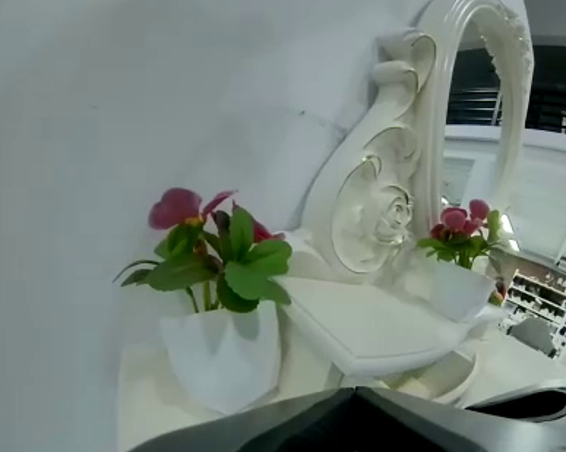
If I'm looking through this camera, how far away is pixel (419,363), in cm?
10.4
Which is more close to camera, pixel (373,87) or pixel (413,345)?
pixel (413,345)
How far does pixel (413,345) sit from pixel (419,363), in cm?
1.4
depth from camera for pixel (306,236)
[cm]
22.0
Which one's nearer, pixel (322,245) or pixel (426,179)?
pixel (322,245)
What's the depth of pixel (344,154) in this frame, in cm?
22.1
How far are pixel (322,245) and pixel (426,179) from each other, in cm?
16.8
